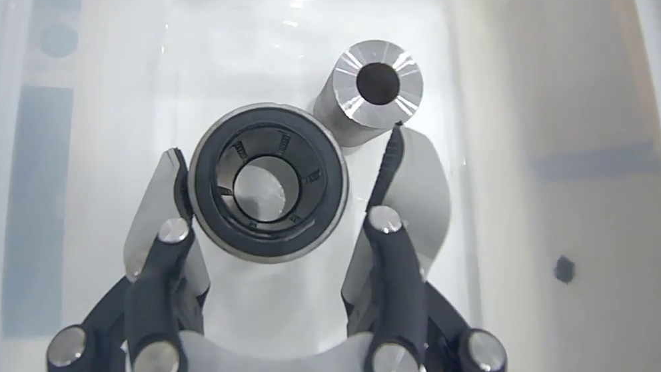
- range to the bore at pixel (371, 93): 131 millimetres
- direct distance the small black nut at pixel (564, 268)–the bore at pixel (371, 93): 103 millimetres
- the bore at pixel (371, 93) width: 18 millimetres
